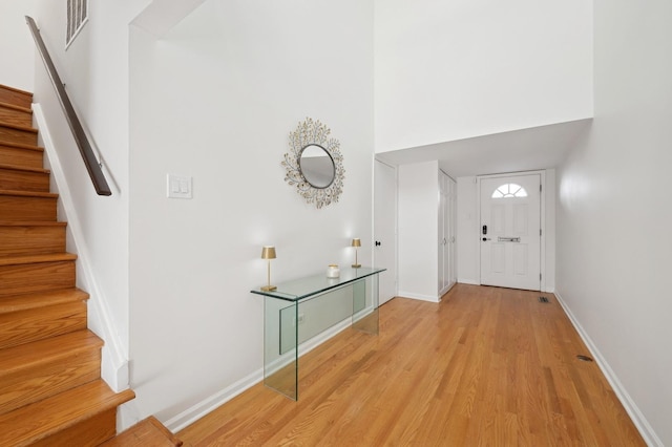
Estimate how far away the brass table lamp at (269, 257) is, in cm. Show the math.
Endpoints: (268, 245), (268, 291)
True size: about 32.9 cm
Size in pixels = 291 - 245 = 46 px
Focal length: about 280 px
Depth = focal length * true size / size in pixels = 280 * 32.9 / 46 = 200.3 cm
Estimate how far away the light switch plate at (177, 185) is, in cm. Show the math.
Endpoints: (166, 186), (192, 186)
True size: about 15.7 cm
Size in pixels = 192 - 166 = 26 px
Depth = focal length * true size / size in pixels = 280 * 15.7 / 26 = 169.1 cm
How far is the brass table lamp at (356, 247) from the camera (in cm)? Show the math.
Endpoints: (356, 238), (356, 267)
True size: about 33.3 cm
Size in pixels = 267 - 238 = 29 px
Depth = focal length * true size / size in pixels = 280 * 33.3 / 29 = 321.5 cm
